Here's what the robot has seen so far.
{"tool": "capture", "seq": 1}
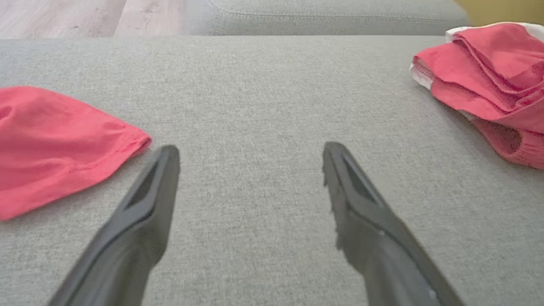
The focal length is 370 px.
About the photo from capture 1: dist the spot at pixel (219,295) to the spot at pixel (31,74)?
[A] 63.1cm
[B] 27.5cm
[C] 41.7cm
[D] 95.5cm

B

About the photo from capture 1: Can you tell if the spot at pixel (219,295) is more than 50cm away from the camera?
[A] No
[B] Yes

A

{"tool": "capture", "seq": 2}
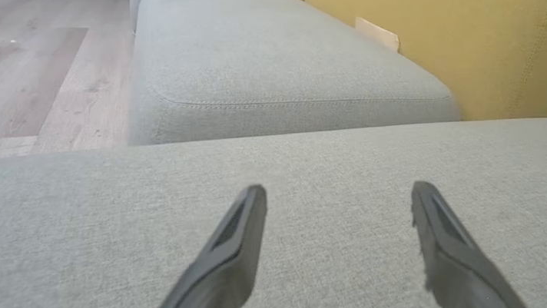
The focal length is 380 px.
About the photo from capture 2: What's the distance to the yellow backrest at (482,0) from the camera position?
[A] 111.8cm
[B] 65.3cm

B

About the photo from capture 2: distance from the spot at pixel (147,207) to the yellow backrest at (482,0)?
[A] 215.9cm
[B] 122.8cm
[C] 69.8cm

C

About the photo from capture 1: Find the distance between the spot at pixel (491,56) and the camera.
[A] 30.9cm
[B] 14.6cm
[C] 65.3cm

A

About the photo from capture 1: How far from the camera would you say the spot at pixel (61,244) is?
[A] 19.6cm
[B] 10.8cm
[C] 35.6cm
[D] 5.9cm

A

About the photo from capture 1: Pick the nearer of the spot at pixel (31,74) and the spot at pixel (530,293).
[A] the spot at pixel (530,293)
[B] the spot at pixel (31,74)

A

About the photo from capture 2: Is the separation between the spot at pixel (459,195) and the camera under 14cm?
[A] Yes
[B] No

B

